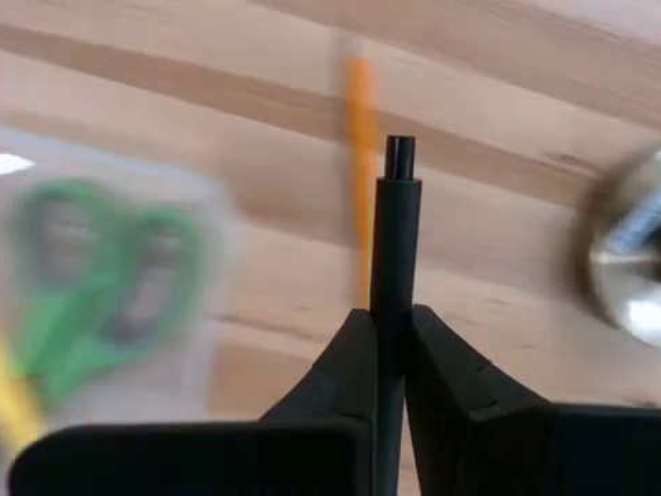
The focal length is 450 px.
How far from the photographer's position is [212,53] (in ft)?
0.600

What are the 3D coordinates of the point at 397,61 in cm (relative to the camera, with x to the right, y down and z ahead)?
(2.8, -7.9, 18.8)

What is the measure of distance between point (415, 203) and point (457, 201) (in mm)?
114

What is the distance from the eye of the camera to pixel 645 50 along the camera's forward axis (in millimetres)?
194

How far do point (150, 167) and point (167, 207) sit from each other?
0.70 inches

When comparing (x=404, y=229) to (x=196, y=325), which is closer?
(x=404, y=229)

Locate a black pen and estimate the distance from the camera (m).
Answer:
(391, 219), 0.096 m

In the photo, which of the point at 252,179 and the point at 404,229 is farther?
the point at 252,179

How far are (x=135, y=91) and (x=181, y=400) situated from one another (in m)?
0.138

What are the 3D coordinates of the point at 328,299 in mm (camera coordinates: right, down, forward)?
(-1, 24, 206)

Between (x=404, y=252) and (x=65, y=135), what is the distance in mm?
160

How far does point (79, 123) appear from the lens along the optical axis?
0.184m

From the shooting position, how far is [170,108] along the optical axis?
0.610ft

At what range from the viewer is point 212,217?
19.6 cm

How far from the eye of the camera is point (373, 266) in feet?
0.328

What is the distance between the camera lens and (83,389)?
0.203 metres

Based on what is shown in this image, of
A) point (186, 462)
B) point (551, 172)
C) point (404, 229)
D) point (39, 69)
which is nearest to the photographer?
point (186, 462)

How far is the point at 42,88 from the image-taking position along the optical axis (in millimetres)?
181
